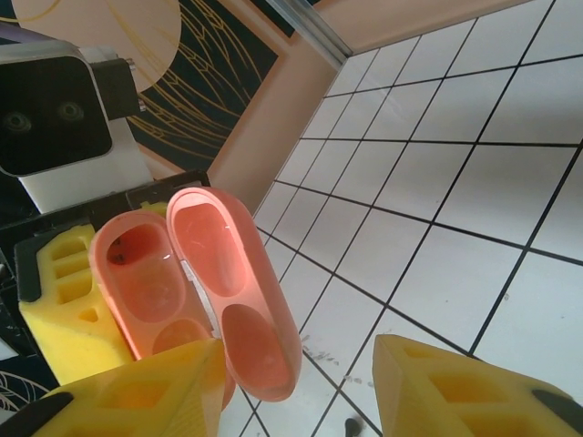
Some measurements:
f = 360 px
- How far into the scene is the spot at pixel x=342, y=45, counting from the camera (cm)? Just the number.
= 78
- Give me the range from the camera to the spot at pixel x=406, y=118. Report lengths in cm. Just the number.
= 50
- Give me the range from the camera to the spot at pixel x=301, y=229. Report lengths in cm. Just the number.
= 57
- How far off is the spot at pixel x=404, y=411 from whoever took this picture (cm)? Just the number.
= 7
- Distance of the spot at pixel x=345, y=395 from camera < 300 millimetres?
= no
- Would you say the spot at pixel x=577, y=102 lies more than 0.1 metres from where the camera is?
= yes
